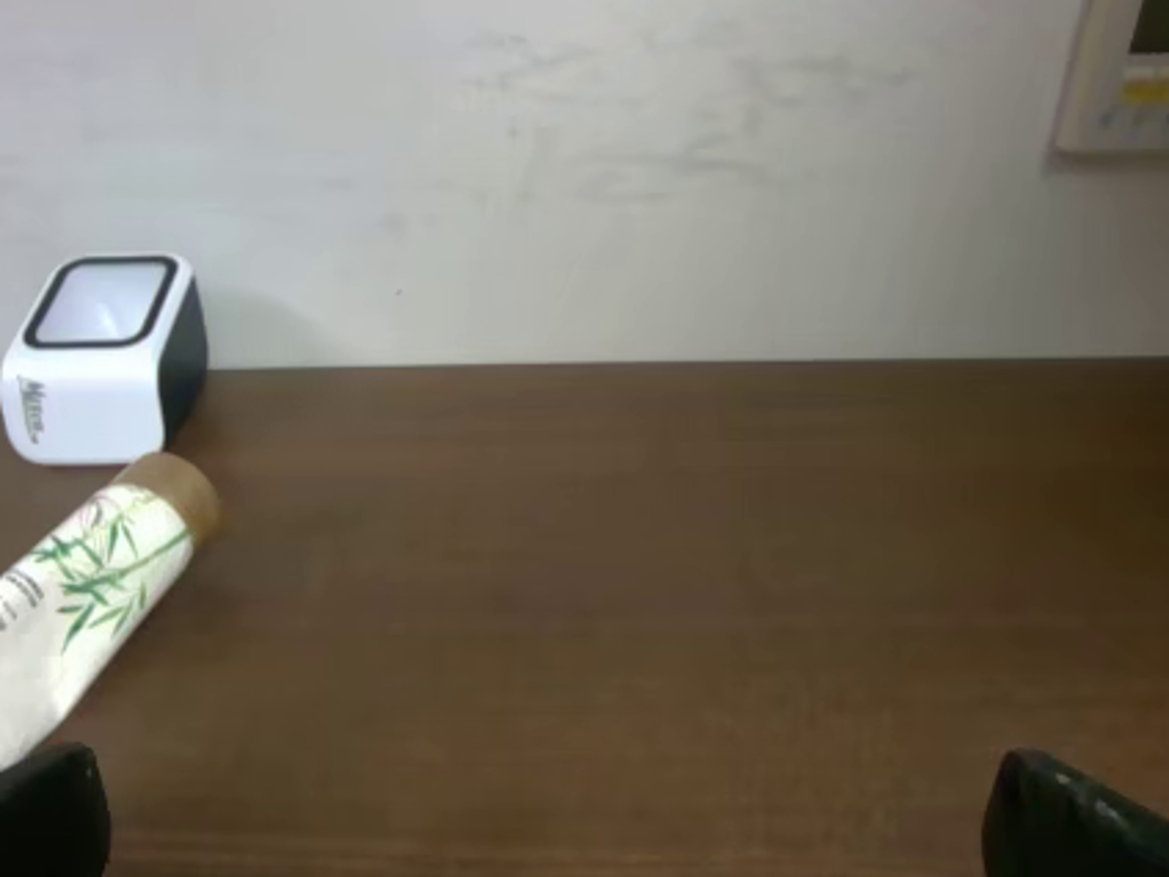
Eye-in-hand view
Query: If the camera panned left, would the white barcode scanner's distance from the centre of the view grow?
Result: no
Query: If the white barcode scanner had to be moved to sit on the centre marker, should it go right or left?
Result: right
